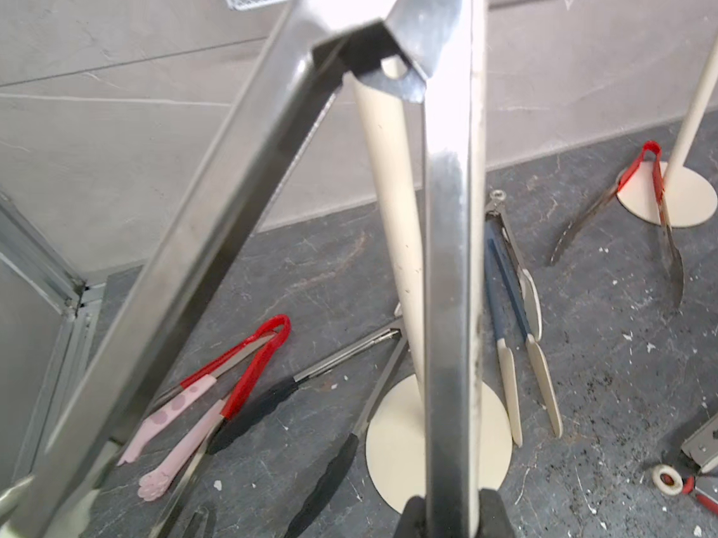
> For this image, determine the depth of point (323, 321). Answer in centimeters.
~52.6 centimeters.
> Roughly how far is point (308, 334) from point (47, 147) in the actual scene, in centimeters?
~35.8 centimeters.
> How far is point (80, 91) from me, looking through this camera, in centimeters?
~54.8 centimeters.
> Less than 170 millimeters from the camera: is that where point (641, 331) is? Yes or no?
No.
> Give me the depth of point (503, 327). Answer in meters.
~0.458 meters.
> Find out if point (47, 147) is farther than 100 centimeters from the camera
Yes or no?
No.
